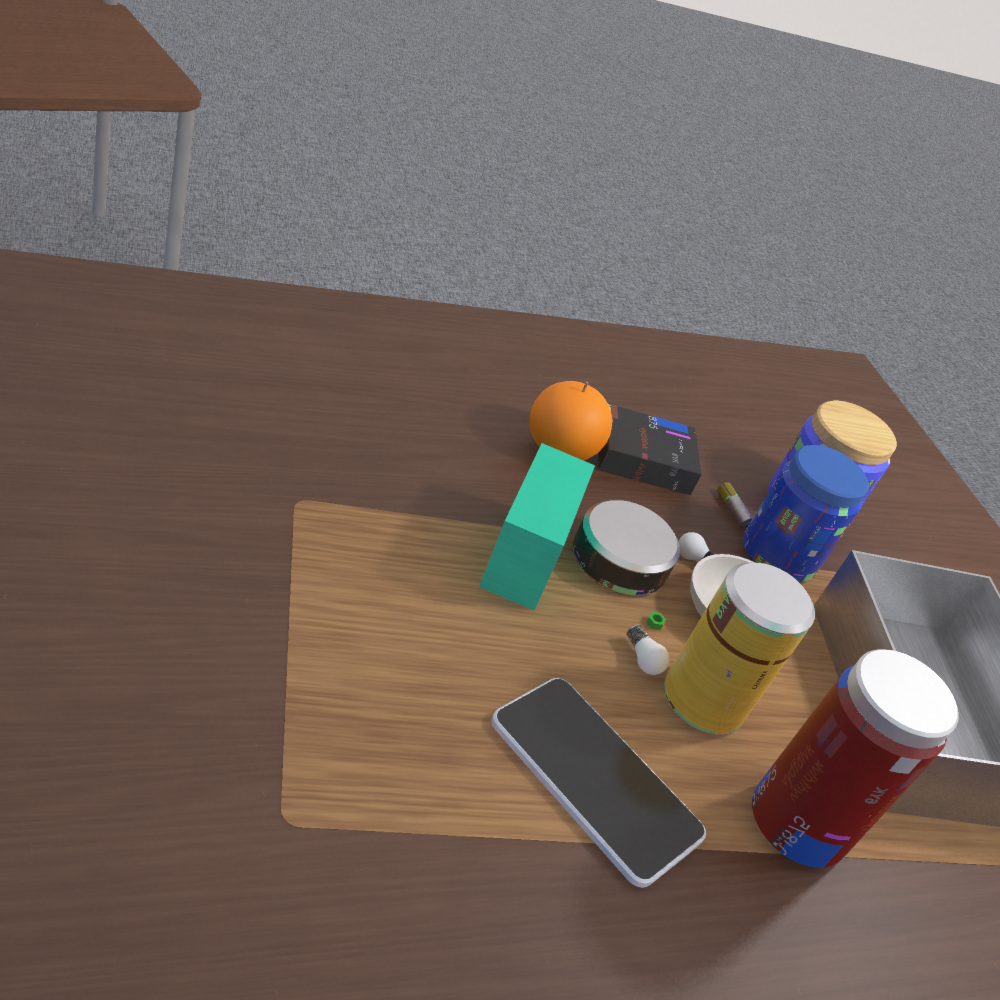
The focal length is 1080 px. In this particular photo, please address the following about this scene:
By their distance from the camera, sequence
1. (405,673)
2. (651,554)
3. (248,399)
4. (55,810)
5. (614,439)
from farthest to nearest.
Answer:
(614,439)
(248,399)
(651,554)
(405,673)
(55,810)

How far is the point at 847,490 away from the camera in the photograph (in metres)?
0.899

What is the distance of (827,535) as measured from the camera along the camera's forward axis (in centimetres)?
91.9

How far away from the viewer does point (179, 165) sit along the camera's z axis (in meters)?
1.982

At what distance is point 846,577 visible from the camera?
2.956ft

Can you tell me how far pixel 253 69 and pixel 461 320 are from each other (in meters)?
2.446

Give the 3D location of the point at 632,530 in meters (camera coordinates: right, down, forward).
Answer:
(0.109, 0.025, 0.895)

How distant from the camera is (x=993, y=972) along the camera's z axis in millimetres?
715

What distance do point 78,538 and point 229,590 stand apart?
112 mm

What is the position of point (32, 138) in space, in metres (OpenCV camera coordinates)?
(-1.102, -0.852, 2.551)

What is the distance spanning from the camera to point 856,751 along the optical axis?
2.168 feet

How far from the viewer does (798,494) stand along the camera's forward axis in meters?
0.908

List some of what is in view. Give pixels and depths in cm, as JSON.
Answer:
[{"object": "jar", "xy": [854, 757], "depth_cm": 66.3}, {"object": "can", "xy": [626, 547], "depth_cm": 87.6}]

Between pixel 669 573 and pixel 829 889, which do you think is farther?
pixel 669 573

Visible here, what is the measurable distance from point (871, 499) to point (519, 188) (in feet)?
7.334

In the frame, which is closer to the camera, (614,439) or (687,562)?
(687,562)

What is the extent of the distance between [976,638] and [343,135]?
2556 mm

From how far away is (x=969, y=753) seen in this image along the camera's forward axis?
85.9 centimetres
